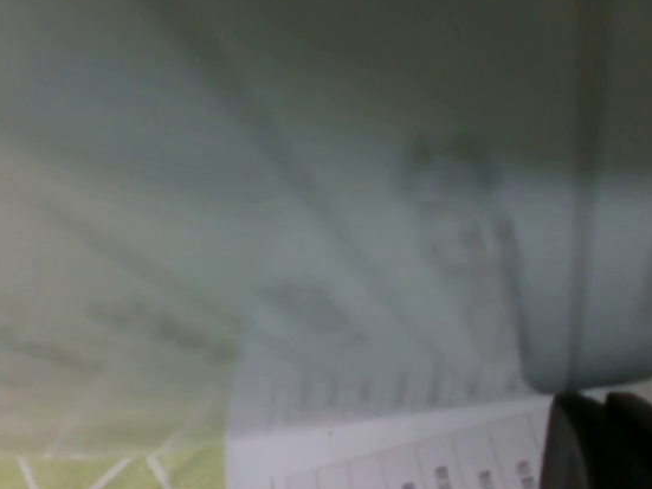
Query: Find the real distance, not the image one, between pixel <572, 480> and pixel <638, 465>.
Result: 0.012 meters
Query: What's the length of the vector from pixel <591, 448> to pixel <240, 487>?
Result: 0.125 meters
Query: Quick one: how much further out is pixel <219, 463> than pixel <552, 468>?
Result: 0.089 meters
Query: Does pixel <591, 448> fall at a range of less than 0.18 meters from the camera?
Result: Yep
Query: distance from camera to pixel <572, 480>?
Result: 0.102 meters
Query: Pixel <290, 478> nearer to the lens than pixel <638, 465>?
Result: Nope
Query: Estimate the real-world distance between pixel <290, 478> and pixel <219, 463>.
Result: 0.023 meters
Query: depth of pixel <240, 487>
Result: 0.199 meters
